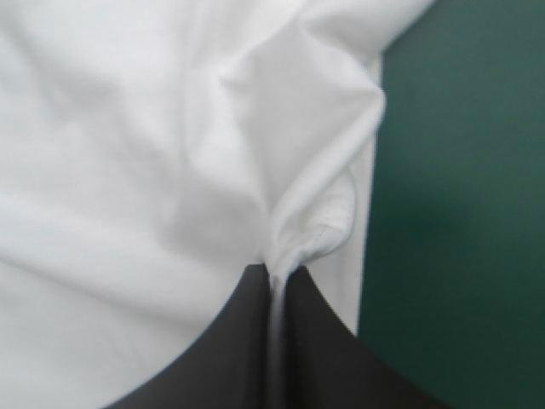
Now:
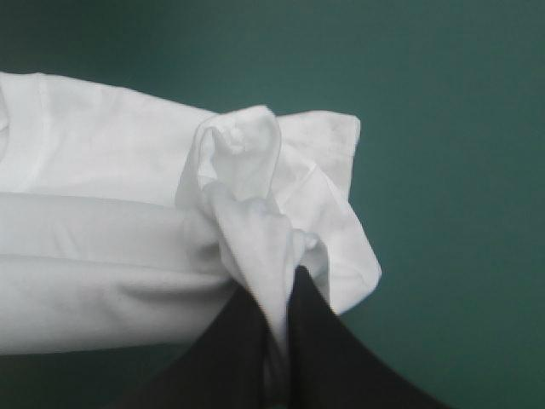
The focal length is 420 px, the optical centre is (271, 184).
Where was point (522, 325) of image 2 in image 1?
out of view
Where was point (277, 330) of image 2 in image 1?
moved
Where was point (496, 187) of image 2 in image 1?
out of view
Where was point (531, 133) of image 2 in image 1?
out of view
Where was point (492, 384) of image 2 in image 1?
out of view
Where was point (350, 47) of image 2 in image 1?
out of view
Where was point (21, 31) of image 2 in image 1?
out of view
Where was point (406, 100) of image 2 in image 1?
out of view
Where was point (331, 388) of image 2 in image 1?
on the gripper
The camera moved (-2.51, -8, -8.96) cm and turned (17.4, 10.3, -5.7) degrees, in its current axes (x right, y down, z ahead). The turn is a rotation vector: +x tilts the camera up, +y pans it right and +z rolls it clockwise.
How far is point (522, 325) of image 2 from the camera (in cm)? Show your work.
Match in image 1: out of view, so can't triangulate
Estimated depth ≈ 24.5 cm
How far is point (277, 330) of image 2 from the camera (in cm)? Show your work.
Match in image 1: it moved, so can't triangulate
Estimated depth ≈ 9.6 cm
